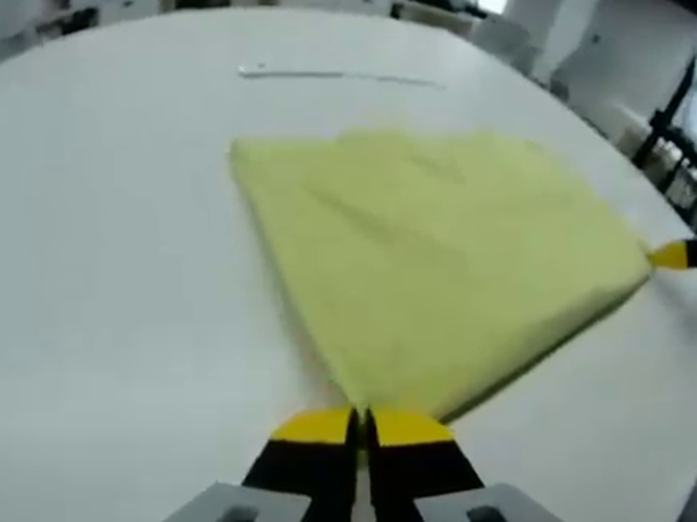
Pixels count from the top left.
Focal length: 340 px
Along the viewing direction, how far away is the spot at pixel (340,146)?
Answer: 250 millimeters
Tell me by how much the spot at pixel (284,37) is farther from the camera than the spot at pixel (224,438).
Answer: 371 millimeters
I want the depth gap: how far behind the spot at pixel (97,273) is the spot at pixel (516,195)?
Answer: 115 millimeters
Which is further into the scene, the yellow garment at (440,249) or the spot at pixel (364,134)?
Answer: The spot at pixel (364,134)
At what distance from the camera does the spot at pixel (632,276) appear?
Answer: 225 millimeters
What is the Euclidean distance between the spot at pixel (284,37) and the yellow garment at (440,249)?
Answer: 508 millimeters
